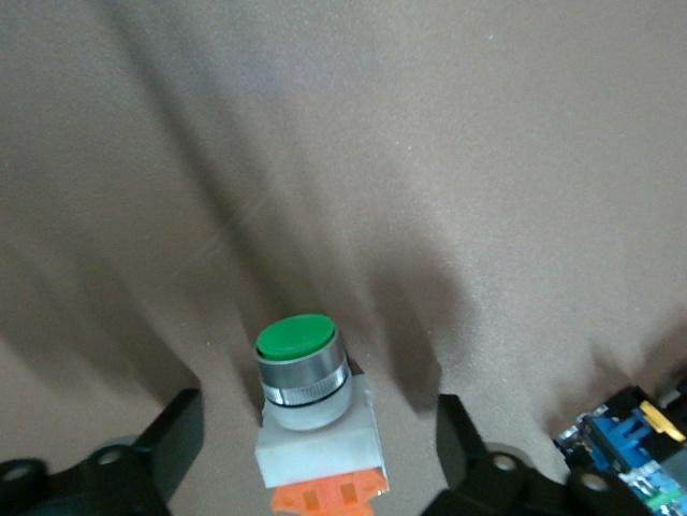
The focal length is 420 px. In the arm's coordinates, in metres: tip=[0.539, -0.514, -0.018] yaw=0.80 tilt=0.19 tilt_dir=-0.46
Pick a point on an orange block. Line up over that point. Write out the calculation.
Orange block: at (341, 495)
Where the gripper would land: (320, 420)
Offset right in the picture ≈ 0.006 m
Offset up in the picture ≈ 0.001 m
Picture right, in the arm's axes = (cos(yaw), sin(yaw)) = (cos(0.80), sin(0.80)) = (0.697, 0.717)
Picture up, in the arm's axes = (-sin(yaw), cos(yaw)) = (-0.717, 0.697)
Move = offset right · picture right + offset up · picture up = 0.006 · (0.697, 0.717) + 0.001 · (-0.717, 0.697) = (0.003, 0.005) m
Goal = tip + move = (0.539, -0.514) + (0.003, 0.005) = (0.542, -0.509) m
Distance to move = √(0.003² + 0.005²) = 0.006 m
Lined up already (within 0.02 m)? 0.006 < 0.02, so yes
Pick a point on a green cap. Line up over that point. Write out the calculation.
Green cap: at (294, 338)
Where the gripper would land: (320, 420)
Offset right in the picture ≈ -0.006 m
Offset up in the picture ≈ 0.050 m
Picture right, in the arm's axes = (cos(yaw), sin(yaw)) = (cos(0.80), sin(0.80)) = (0.697, 0.717)
Picture up, in the arm's axes = (-sin(yaw), cos(yaw)) = (-0.717, 0.697)
Move = offset right · picture right + offset up · picture up = -0.006 · (0.697, 0.717) + 0.050 · (-0.717, 0.697) = (-0.040, 0.031) m
Goal = tip + move = (0.539, -0.514) + (-0.040, 0.031) = (0.499, -0.483) m
Distance to move = √((-0.040)² + 0.031²) = 0.051 m
Lined up already (within 0.02 m)? 0.051 ≥ 0.02, so no
